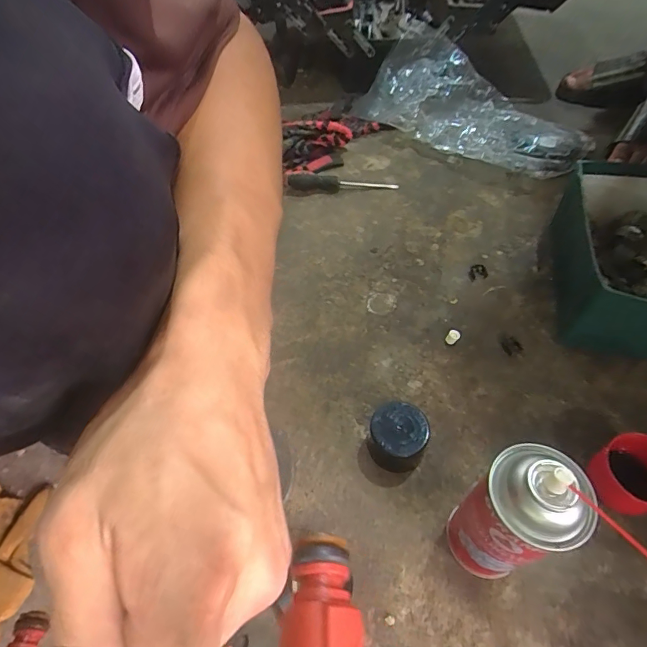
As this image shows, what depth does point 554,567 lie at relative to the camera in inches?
15.77

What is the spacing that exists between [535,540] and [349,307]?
1.212 feet

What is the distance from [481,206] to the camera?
699 mm

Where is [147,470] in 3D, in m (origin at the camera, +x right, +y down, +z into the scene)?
(-0.054, 0.045, 0.135)

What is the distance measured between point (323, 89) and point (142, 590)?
1020mm

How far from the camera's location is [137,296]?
0.458 ft

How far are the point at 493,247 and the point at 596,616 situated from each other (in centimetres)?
45.0

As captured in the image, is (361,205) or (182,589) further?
(361,205)

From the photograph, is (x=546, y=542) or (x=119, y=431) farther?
(x=546, y=542)

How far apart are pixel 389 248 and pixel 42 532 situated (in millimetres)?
577

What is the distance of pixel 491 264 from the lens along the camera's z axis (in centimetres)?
62.2

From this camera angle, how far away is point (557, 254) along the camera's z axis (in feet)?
2.00

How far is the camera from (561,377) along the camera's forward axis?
514 millimetres

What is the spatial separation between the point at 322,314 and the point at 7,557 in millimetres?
420

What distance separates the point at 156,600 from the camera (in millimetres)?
120

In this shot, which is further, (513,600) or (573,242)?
(573,242)

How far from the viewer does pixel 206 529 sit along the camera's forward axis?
132 mm

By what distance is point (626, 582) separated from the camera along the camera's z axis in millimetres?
392

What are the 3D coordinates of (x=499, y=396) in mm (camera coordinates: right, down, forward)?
(205, 85, 508)

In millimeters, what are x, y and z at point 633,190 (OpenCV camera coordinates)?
(416, -179, 586)

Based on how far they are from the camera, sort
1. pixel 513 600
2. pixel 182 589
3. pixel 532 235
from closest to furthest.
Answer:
pixel 182 589, pixel 513 600, pixel 532 235

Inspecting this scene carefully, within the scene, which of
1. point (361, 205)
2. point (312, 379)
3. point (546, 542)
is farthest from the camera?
point (361, 205)

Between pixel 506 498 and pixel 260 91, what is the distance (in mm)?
303
